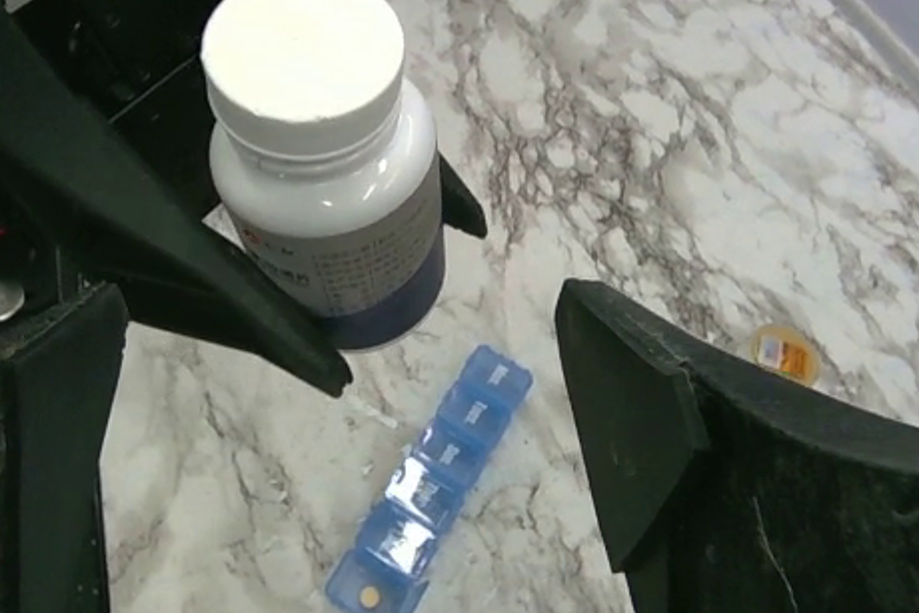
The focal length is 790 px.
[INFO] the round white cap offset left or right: 0.6 cm left
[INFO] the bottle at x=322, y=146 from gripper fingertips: 2.8 cm
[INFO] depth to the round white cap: 14.7 cm
